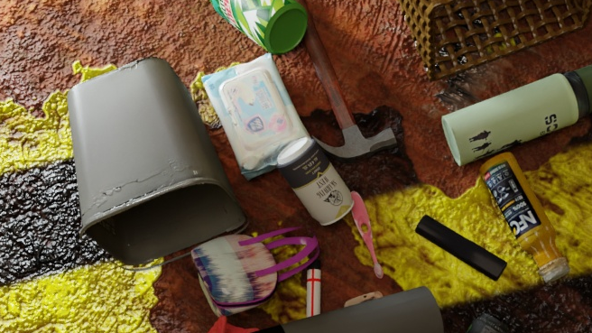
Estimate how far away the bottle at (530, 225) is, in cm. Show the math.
Edges: (492, 157), (558, 279)
Actual span parallel to the image plane ≈ 19.2 cm
Span in the image = √((558 - 492)² + (279 - 157)²) = 139 px
Focal length ≈ 830 px
Distance = focal length · actual span / span in the image = 830 · 19.2 / 139 = 114.6 cm
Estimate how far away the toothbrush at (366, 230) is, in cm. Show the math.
Edges: (352, 191), (381, 278)
Actual span parallel to the image plane ≈ 13.0 cm
Span in the image = √((381 - 352)² + (278 - 191)²) = 92 px
Distance = focal length · actual span / span in the image = 830 · 13.0 / 92 = 117.3 cm
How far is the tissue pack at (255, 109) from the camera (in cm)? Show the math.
Edges: (230, 66), (275, 168)
Actual span parallel to the image plane ≈ 16.2 cm
Span in the image = √((275 - 230)² + (168 - 66)²) = 111 px
Distance = focal length · actual span / span in the image = 830 · 16.2 / 111 = 121.1 cm
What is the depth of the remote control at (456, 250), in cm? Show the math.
Edges: (419, 221), (502, 273)
Actual span parallel to the image plane ≈ 13.8 cm
Span in the image = √((502 - 419)² + (273 - 221)²) = 98 px
Distance = focal length · actual span / span in the image = 830 · 13.8 / 98 = 116.9 cm
